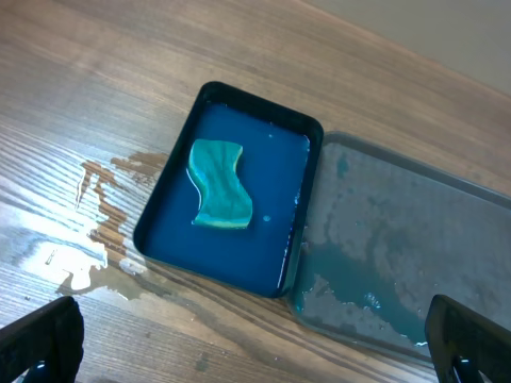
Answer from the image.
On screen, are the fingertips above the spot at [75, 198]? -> no
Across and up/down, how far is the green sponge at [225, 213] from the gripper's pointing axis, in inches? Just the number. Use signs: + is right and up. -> (-1.4, -5.3)
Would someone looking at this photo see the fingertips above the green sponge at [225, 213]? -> no
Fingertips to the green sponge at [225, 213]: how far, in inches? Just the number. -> 12.7
